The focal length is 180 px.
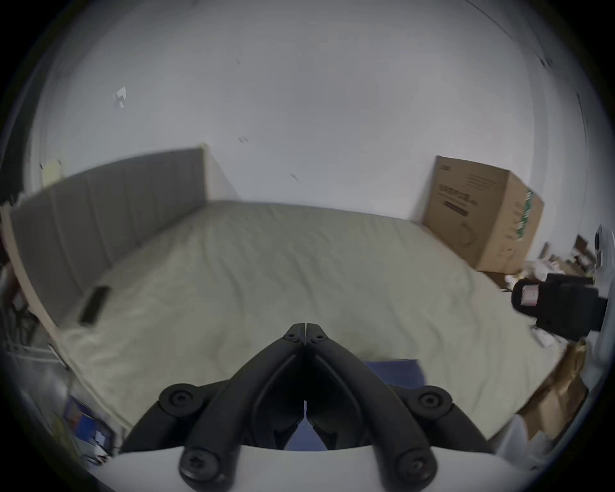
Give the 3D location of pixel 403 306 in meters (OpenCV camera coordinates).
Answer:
(0.245, 0.153, 0.410)

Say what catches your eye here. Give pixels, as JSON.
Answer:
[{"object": "shirt", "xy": [396, 371]}, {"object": "box", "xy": [479, 213]}]

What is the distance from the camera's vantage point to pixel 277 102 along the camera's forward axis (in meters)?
0.84

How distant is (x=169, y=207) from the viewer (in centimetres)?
70.1

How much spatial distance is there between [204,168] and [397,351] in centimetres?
128.0

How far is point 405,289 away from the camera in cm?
46.9

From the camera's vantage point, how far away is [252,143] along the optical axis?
0.96 m

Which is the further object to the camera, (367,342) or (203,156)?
(203,156)

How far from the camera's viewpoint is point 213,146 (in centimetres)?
95.4

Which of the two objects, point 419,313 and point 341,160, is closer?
point 419,313

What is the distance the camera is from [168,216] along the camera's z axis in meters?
0.71

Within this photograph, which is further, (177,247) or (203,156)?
(203,156)

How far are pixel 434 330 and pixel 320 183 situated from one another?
972 mm

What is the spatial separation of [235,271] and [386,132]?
1100 mm

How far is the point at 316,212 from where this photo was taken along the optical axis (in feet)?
3.29

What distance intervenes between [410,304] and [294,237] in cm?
46.9

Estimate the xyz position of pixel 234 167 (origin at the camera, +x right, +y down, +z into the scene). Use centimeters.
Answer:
(-46.4, -50.5, 102.7)

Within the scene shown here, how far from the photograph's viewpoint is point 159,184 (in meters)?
0.61
